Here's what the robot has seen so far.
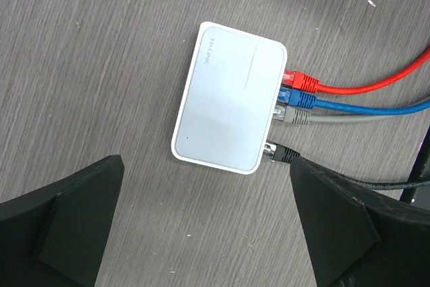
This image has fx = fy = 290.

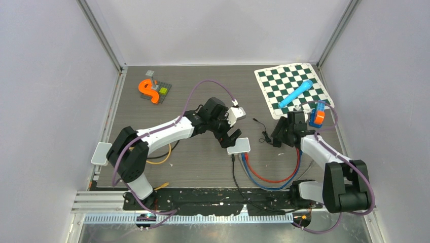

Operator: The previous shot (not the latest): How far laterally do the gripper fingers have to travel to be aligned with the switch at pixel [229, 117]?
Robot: 1.7 cm right
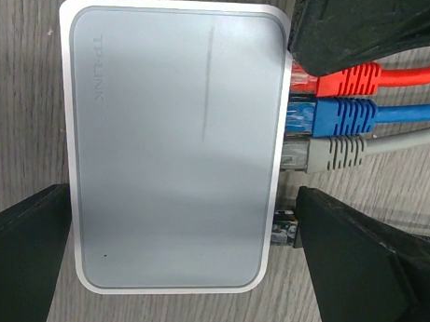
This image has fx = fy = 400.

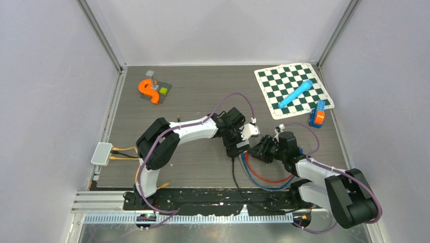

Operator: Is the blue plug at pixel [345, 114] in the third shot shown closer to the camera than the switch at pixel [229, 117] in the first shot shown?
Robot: yes
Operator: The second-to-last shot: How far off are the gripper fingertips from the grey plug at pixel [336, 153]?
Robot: 5.7 cm
